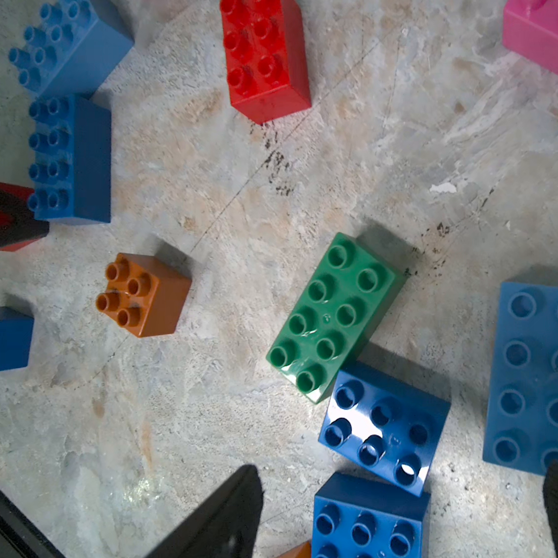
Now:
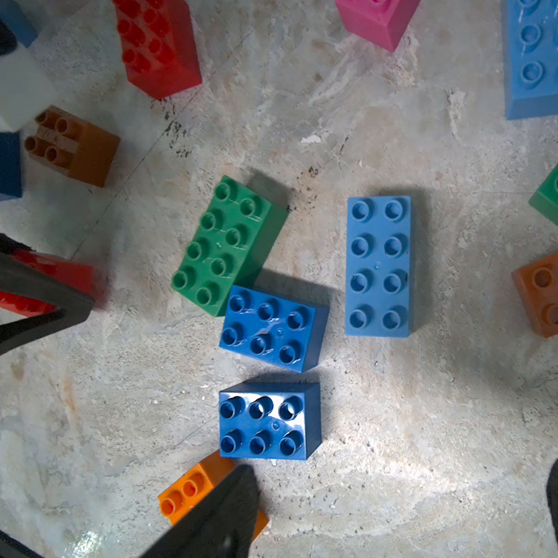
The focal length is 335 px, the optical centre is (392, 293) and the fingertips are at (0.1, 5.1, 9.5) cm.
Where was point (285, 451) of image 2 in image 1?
out of view
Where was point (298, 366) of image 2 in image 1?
[416, 490]
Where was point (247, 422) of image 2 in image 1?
[346, 542]
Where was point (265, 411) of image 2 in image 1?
[372, 535]
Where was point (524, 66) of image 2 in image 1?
out of view
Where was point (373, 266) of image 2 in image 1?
[534, 381]
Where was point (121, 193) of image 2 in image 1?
[212, 229]
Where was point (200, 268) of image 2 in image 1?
[303, 344]
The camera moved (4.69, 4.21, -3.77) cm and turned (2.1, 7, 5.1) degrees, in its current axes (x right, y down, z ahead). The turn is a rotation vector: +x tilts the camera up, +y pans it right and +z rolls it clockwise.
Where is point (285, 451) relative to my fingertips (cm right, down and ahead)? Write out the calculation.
Same point in image 1: out of view, so can't triangulate
Depth ≈ 16.5 cm
Right of the camera ≈ -5.3 cm
Down from the camera ≈ 7.3 cm
Offset = (right, down, depth) - fingertips = (-5.3, 7.3, 16.5) - (0.1, 5.1, 9.5) = (-5.4, 2.2, 7.0) cm
Between the fingers? no
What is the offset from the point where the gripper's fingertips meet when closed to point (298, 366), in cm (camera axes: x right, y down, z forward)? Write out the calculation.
Same point in image 1: (416, 490)
Lens distortion: small
Without the rotation = (416, 490) rotated by (-2.1, -7, -5.1) degrees = (393, 505)
Parallax in y = 505 - 366 = 139 px
Pixels from centre = 505 - 293 = 212 px
Depth = (focal length · move down - pixels from centre · move ahead) / parallax = (335 · 4.21 - 212 · (-3.77)) / 139 = (1410.35 - (-799.24)) / 139 = 2209.59 / 139 = 15.9 cm
Right of the camera ≈ -4.5 cm
Down from the camera ≈ 3.3 cm
Offset = (right, down, depth) - fingertips = (-4.5, 3.3, 15.9) - (0.1, 5.1, 9.5) = (-4.6, -1.8, 6.4) cm
Between the fingers? no
